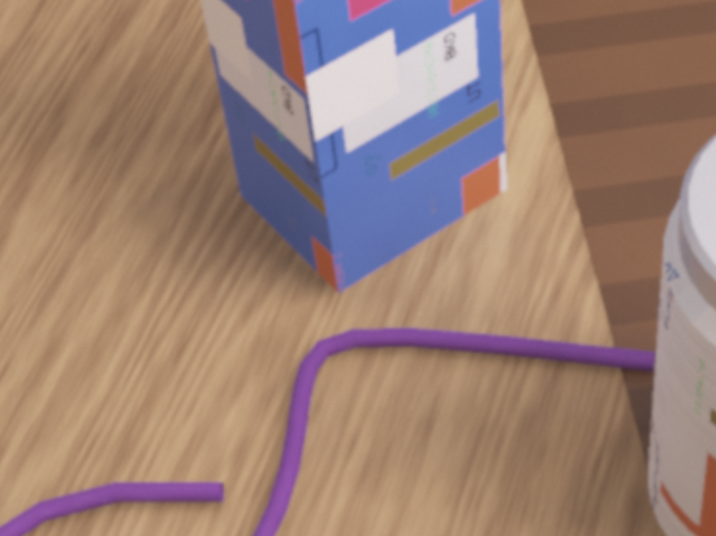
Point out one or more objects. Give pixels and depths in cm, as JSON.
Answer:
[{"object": "box", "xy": [356, 35], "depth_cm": 52.6}]

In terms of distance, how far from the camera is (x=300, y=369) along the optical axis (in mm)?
572

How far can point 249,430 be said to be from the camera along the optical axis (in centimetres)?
56.6

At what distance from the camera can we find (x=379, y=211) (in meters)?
0.586

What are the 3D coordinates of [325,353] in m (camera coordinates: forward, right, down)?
(0.576, -0.011, 0.028)

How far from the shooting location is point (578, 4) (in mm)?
686

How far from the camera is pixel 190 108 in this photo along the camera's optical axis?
66.7cm

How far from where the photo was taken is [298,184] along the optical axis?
57.7 centimetres

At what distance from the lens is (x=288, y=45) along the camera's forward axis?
20.55 inches

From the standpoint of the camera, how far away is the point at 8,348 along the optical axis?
23.54 inches
